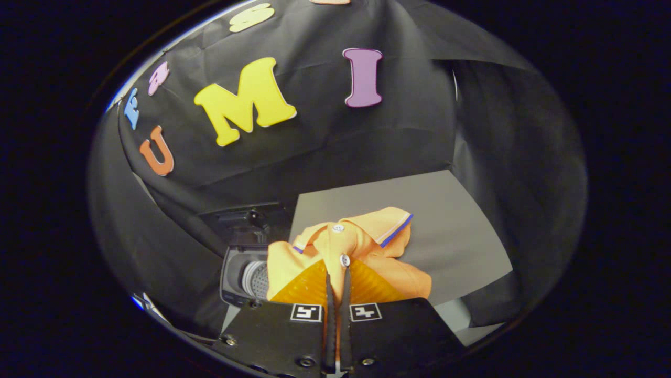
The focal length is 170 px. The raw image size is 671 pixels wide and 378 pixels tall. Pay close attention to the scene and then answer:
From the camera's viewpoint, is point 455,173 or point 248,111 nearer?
point 248,111

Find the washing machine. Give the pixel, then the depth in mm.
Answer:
(235, 273), 475 mm

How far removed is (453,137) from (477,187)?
10.57 inches

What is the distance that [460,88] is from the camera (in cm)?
38.0

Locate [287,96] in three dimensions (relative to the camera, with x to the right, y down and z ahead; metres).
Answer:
(-0.182, -0.368, 0.469)

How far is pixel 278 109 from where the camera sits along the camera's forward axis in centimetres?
49.4

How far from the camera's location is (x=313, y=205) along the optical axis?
378 millimetres

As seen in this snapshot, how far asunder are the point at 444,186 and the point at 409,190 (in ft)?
0.279

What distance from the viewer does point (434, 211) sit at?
0.907ft

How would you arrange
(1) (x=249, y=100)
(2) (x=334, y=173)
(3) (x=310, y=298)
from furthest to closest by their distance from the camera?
1. (2) (x=334, y=173)
2. (1) (x=249, y=100)
3. (3) (x=310, y=298)

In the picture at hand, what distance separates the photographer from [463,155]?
560mm

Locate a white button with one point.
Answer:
[345,260]

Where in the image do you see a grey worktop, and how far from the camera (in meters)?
[446,210], 0.271 meters

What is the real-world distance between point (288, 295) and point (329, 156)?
643mm

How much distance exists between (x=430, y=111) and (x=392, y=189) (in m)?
0.461

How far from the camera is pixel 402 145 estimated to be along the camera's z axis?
65.2cm

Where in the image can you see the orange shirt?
(362, 247)

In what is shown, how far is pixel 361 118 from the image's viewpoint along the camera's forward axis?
1.888 feet

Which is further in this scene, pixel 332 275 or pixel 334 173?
pixel 334 173

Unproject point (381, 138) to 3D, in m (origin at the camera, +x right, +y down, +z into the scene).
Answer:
(0.165, -0.243, 0.637)

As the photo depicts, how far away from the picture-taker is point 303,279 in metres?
0.100
